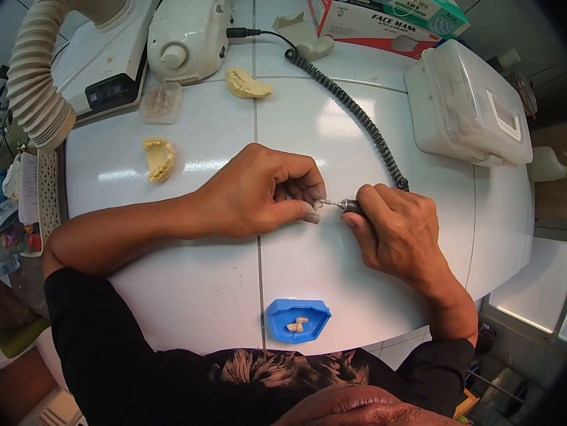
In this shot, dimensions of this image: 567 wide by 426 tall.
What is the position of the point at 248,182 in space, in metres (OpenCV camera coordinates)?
(-0.029, -0.026, 0.181)

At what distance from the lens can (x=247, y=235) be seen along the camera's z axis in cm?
20.0

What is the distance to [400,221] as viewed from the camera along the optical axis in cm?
19.8

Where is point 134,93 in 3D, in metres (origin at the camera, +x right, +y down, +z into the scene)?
(-0.190, -0.153, 0.201)

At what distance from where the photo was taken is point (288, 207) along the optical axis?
218 millimetres

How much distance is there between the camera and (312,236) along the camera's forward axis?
0.264 m

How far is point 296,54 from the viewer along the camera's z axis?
23.7 cm

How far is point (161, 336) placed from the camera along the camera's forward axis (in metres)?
0.272

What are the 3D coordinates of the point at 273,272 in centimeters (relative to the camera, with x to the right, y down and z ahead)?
(-1.2, 7.5, 26.7)

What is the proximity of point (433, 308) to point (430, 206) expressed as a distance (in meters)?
0.172

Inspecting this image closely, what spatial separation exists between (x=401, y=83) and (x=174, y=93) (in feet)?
1.115

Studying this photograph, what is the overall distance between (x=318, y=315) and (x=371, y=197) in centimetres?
16.9

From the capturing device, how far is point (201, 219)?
18.8cm

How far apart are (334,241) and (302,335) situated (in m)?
0.138

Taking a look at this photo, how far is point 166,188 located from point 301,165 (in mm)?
165

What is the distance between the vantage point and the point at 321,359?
263 millimetres

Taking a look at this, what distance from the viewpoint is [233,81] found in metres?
0.227
